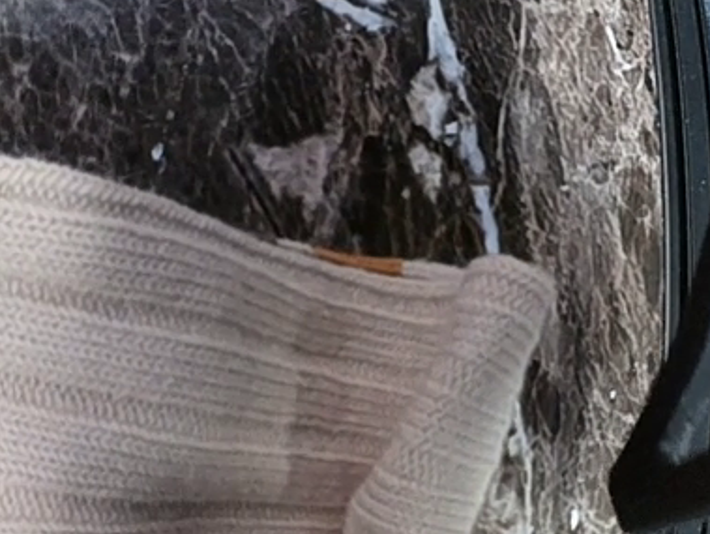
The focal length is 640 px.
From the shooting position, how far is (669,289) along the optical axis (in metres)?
0.178

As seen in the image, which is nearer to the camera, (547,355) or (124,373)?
(124,373)

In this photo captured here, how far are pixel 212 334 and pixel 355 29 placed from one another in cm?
6.4

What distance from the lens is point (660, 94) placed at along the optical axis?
0.185 meters

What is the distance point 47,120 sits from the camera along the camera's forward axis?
81 millimetres

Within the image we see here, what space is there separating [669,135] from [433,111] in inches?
4.16

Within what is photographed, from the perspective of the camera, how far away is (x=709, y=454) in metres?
0.088

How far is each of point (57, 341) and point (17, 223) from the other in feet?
0.047

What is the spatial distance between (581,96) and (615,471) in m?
0.096

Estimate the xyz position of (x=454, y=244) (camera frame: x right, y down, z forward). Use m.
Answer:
(0.019, -0.004, 0.125)

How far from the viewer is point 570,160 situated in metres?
0.151

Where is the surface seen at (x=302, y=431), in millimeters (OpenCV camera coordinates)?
(-8, 24, 91)

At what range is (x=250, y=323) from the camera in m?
0.086

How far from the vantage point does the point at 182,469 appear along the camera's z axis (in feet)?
0.258

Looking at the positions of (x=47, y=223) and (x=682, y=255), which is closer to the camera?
(x=47, y=223)

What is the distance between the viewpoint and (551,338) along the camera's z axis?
141 millimetres

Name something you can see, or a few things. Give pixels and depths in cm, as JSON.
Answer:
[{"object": "tan sock", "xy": [94, 422], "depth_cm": 7.1}]

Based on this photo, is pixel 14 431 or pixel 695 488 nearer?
pixel 14 431
